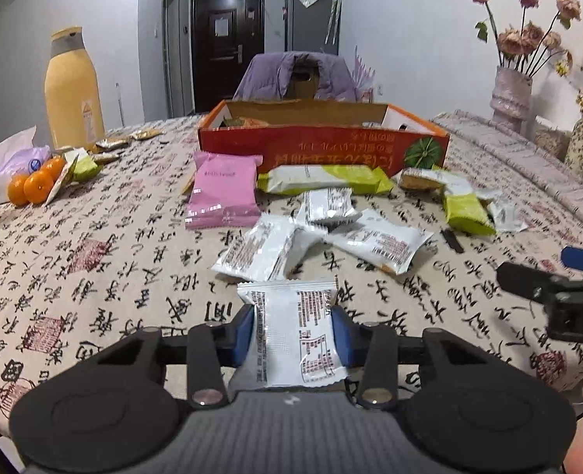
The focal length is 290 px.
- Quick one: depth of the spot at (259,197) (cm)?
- 32.2 centimetres
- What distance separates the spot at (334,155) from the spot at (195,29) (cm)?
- 484.5 centimetres
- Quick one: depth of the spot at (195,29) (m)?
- 3.605 metres
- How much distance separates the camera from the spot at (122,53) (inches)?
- 77.6 inches
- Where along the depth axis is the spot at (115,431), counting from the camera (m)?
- 0.040 metres
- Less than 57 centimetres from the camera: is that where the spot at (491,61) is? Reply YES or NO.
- NO
